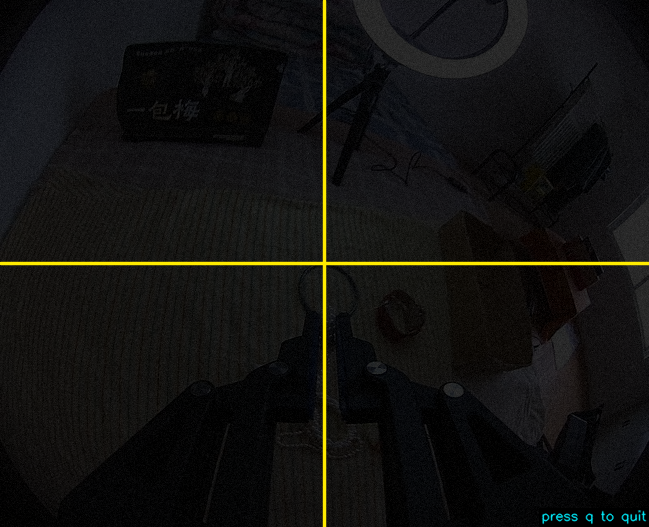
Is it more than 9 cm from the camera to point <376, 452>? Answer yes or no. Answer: Yes
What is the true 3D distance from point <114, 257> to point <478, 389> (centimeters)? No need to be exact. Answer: 49 cm
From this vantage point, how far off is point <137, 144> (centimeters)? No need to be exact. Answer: 26 cm
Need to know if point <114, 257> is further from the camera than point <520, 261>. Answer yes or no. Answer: No
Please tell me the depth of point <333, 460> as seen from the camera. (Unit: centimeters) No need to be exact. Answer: 18 cm
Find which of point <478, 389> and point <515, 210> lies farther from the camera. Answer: Point <515, 210>
